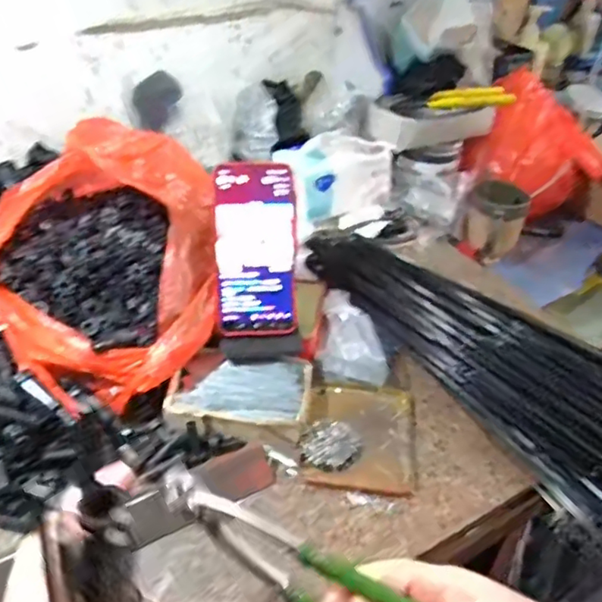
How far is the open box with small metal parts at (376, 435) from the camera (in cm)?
56.3
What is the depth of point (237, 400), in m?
0.548
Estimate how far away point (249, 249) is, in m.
0.567
